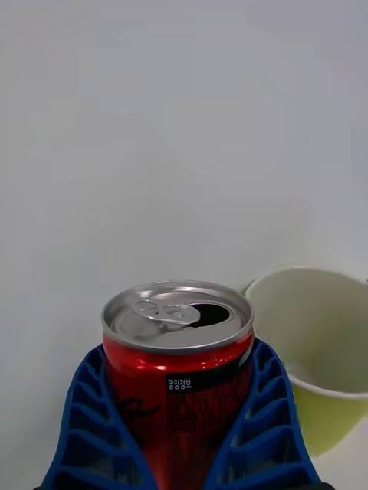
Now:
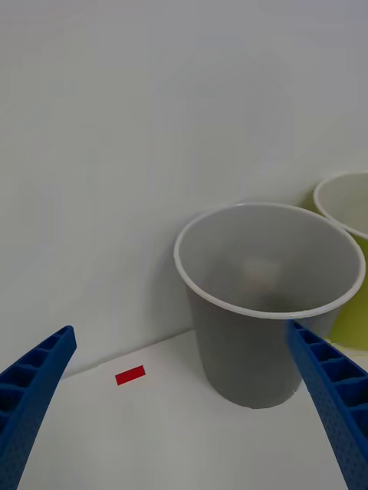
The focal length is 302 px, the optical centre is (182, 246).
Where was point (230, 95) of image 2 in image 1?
[130, 240]
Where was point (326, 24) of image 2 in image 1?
[231, 149]
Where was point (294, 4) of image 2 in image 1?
[192, 137]
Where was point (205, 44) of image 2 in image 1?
[88, 200]
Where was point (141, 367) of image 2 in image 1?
out of view
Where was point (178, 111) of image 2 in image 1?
[65, 273]
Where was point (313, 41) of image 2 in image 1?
[219, 168]
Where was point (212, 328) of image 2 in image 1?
out of view
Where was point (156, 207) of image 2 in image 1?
[56, 372]
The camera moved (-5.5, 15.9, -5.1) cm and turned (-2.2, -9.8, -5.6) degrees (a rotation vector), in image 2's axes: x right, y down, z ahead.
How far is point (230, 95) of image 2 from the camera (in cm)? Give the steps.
Match in image 1: (130, 240)
Lens distortion: small
With the camera's turn undone = (130, 240) rotated by (2.2, 9.8, 5.6) degrees = (183, 226)
Parallax in y = 226 - 95 = 131 px
Pixels from centre = 226 - 246 = -20 px
Depth = (focal length · move down - pixels from centre · move ahead) / parallax = (302 · 15.9 - (-20) · (-5.1)) / 131 = (4801.8 - 102) / 131 = 4699.8 / 131 = 35.9 cm
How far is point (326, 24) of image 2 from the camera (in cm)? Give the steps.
Match in image 1: (231, 149)
Lens distortion: small
With the camera's turn undone = (231, 149) rotated by (2.2, 9.8, 5.6) degrees = (298, 139)
Parallax in y = 139 - 24 = 115 px
Pixels from centre = 139 - 246 = -107 px
Depth = (focal length · move down - pixels from centre · move ahead) / parallax = (302 · 15.9 - (-107) · (-5.1)) / 115 = (4801.8 - 545.7) / 115 = 4256.1 / 115 = 37.0 cm
